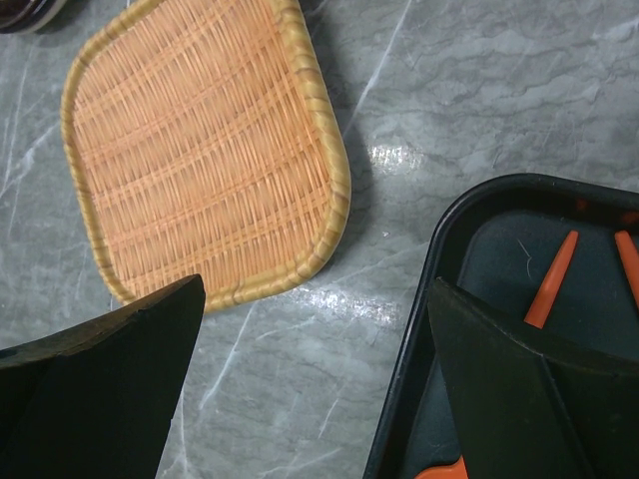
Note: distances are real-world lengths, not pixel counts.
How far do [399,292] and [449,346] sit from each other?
92 mm

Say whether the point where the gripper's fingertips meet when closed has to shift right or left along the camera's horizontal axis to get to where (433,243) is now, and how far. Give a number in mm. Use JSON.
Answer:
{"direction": "right", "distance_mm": 54}

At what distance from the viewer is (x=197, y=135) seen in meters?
0.248

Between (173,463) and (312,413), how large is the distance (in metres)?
0.135

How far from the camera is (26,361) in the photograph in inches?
2.73

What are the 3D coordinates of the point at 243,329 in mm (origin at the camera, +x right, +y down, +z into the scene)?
(-55, 61, 258)

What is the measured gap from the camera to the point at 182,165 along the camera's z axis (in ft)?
0.834

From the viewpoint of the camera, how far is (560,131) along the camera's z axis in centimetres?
17.7

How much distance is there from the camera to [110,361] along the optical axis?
88mm

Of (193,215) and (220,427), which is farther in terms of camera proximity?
(220,427)

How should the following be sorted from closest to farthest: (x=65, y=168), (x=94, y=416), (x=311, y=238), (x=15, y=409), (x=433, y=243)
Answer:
(x=15, y=409) → (x=94, y=416) → (x=433, y=243) → (x=311, y=238) → (x=65, y=168)

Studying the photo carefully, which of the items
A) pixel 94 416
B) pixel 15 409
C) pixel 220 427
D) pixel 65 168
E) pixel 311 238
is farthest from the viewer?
pixel 65 168

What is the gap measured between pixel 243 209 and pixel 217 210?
0.020 metres

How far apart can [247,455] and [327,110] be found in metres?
0.229

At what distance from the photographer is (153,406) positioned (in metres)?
0.109

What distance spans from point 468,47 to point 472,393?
0.163 m

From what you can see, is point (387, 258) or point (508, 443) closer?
point (508, 443)

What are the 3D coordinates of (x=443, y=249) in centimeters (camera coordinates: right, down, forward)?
(5.4, 0.6, 18.0)

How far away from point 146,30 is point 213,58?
0.178 feet

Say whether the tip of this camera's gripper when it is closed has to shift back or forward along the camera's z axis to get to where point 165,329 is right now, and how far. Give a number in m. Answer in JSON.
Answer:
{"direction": "back", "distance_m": 0.033}

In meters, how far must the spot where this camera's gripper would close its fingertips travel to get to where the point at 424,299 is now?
0.062

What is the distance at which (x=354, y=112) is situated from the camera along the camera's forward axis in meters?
0.216

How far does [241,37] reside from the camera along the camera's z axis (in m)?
0.224

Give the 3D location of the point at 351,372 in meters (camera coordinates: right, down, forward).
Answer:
(0.014, 0.079, 0.228)

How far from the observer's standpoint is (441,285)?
132mm

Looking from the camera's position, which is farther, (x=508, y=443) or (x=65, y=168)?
(x=65, y=168)

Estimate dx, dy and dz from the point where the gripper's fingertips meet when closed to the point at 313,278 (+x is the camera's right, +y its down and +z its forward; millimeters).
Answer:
(-3, 6, 84)
